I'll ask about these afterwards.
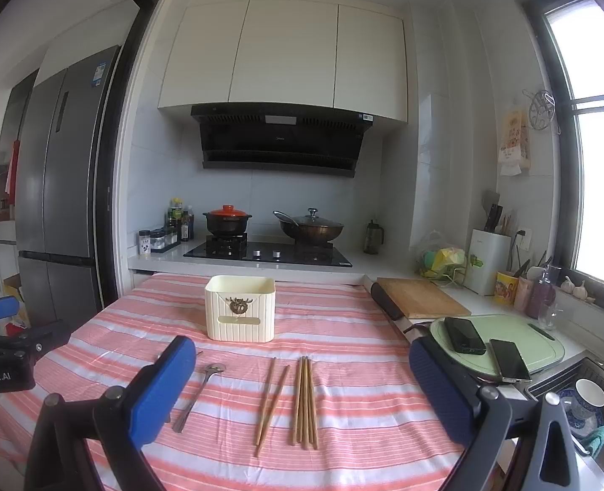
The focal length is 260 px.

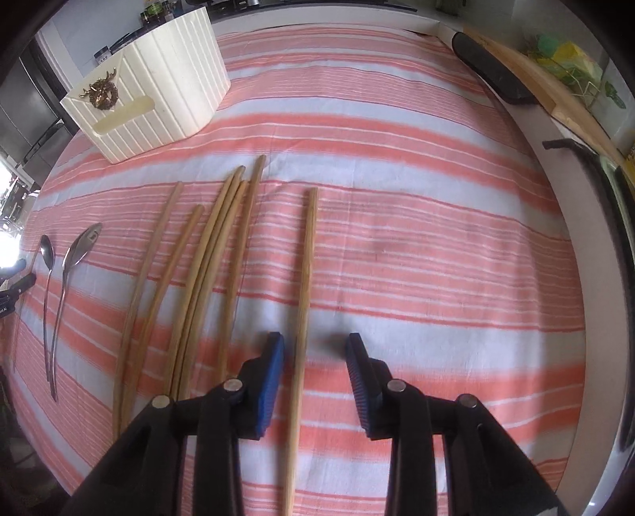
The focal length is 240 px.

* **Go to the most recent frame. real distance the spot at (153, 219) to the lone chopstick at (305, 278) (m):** 0.13
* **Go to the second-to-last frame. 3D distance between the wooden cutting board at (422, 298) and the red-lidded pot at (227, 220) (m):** 0.92
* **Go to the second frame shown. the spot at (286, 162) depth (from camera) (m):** 0.17
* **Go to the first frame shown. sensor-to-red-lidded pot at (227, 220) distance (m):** 1.20
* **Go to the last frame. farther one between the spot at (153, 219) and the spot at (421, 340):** spot at (153, 219)
